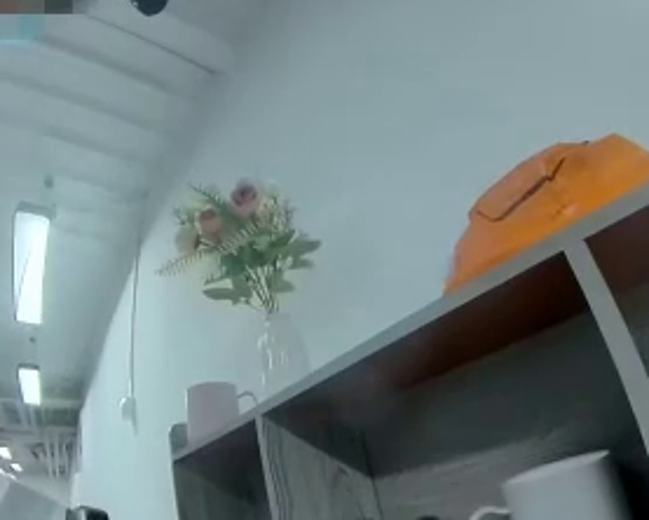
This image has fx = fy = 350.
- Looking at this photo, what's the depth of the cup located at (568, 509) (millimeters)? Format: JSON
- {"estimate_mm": 143}
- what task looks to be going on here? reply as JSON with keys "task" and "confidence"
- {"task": "unclear, no manipulation visible, camera is just looking up at a shelf unit", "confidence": "low"}
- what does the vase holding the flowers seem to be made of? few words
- clear glass or clear plastic
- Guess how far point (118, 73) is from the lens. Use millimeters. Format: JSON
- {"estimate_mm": 1604}
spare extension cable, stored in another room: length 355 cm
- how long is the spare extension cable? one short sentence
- The spare extension cable is 355 cm long.
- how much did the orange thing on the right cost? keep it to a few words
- can't tell from a photo
